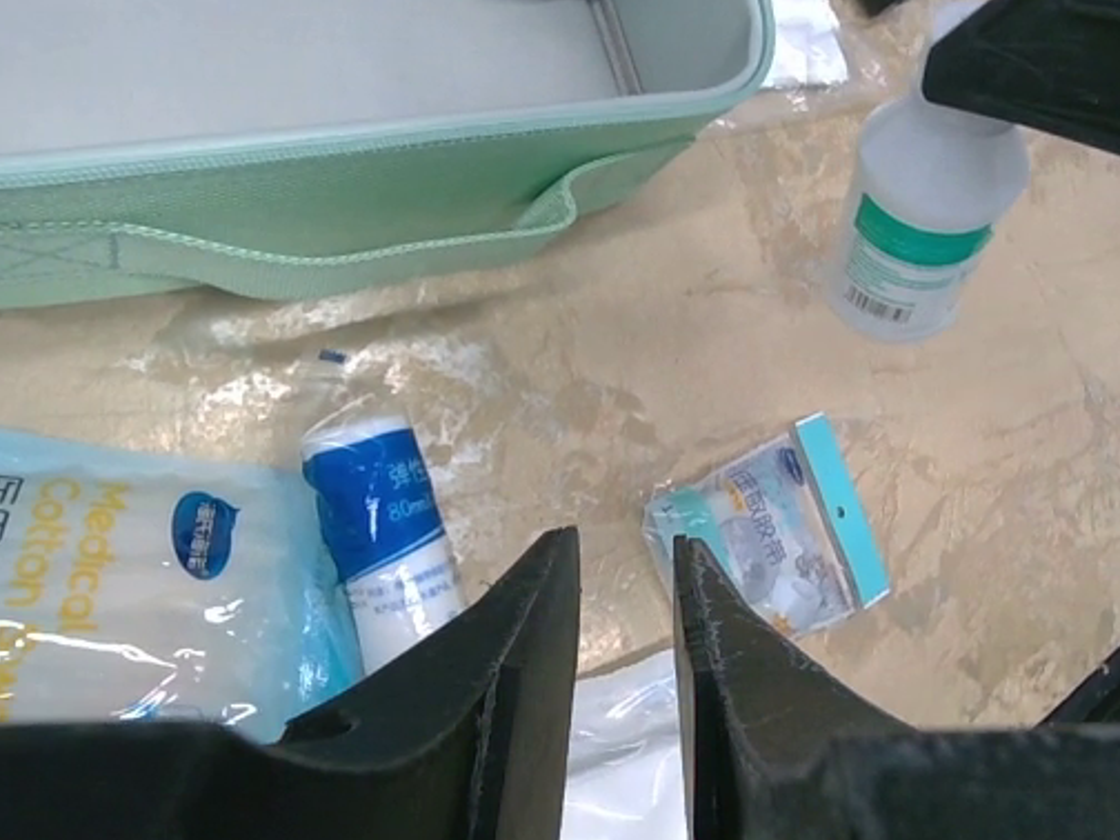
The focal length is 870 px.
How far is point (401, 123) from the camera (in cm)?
20.2
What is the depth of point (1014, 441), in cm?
41.7
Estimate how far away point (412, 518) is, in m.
0.237
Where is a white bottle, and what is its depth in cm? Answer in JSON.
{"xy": [941, 170], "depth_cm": 21.5}
